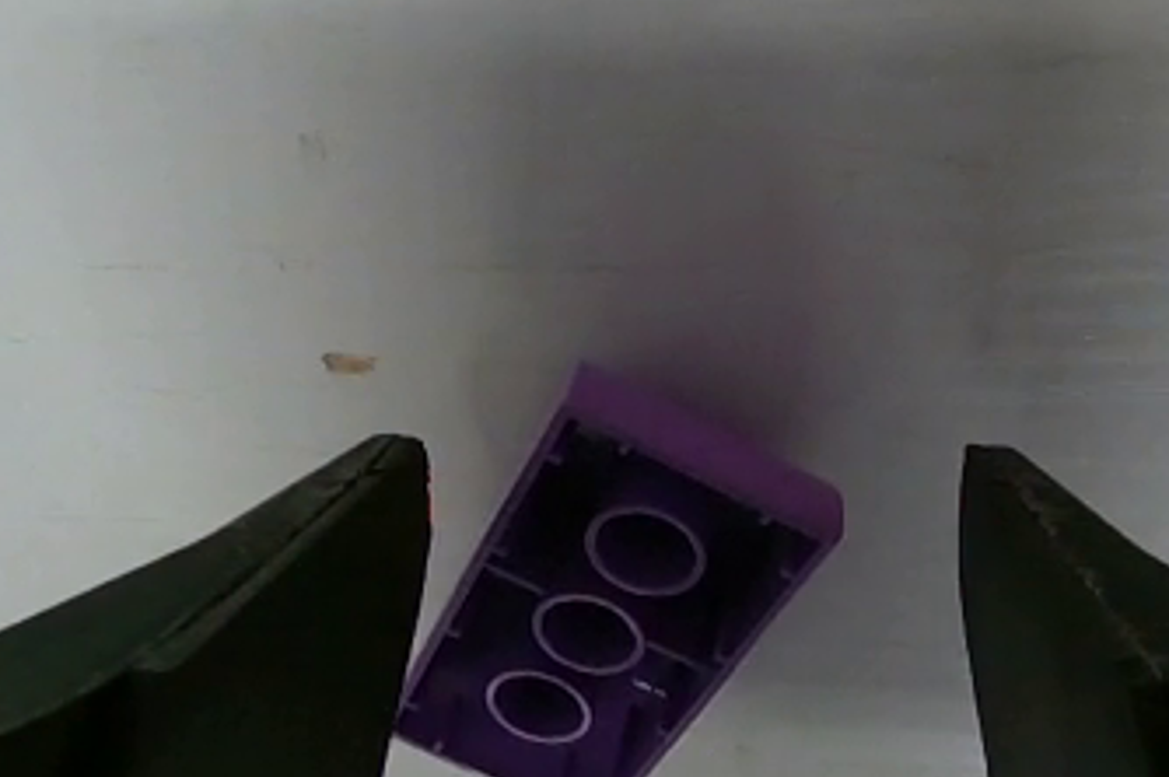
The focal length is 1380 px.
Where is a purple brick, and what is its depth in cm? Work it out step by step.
Position in the image: (649, 544)
Edges: (484, 539), (727, 671)
Span in the image = sqrt((727 - 484)**2 + (671 - 539)**2) = 277 px
Actual span ~ 3.1 cm
Depth = focal length * actual span / span in the image = 1380 * 3.1 / 277 = 15.4 cm
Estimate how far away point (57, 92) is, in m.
0.155
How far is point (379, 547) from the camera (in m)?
0.130
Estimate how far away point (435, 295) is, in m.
0.161
